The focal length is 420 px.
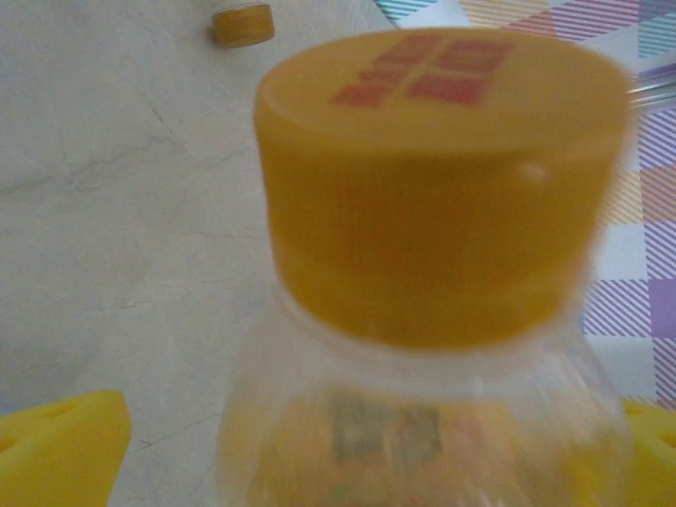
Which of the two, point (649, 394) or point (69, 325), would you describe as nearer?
point (69, 325)

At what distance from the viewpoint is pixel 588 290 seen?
2.205 ft

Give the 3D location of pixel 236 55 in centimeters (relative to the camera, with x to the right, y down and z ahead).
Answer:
(-7.1, -14.7, 30.5)

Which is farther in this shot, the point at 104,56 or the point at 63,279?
the point at 104,56

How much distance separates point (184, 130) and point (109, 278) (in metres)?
0.105

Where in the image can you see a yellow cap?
[437, 180]

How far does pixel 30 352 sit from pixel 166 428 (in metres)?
0.089

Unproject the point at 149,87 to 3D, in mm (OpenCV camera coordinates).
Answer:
(-109, -101, 247)

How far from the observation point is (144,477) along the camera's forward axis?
231mm

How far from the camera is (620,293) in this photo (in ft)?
2.120

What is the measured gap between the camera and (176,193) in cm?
25.8

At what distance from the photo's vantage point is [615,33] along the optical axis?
1.780ft

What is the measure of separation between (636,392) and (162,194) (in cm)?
71.2

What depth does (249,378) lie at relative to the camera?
0.292 metres

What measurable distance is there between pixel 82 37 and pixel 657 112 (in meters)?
0.790

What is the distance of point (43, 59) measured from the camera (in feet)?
0.663

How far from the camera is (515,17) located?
519 millimetres
